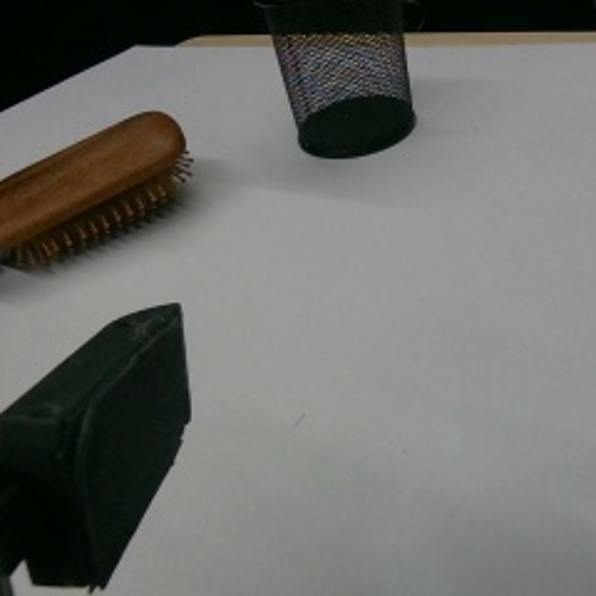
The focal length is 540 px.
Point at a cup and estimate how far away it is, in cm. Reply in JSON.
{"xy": [336, 36], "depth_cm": 30.0}
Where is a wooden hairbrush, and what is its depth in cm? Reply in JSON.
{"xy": [83, 192], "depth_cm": 29.5}
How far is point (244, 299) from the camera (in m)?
0.261
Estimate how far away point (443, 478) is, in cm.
17.5
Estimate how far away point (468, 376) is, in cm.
20.4
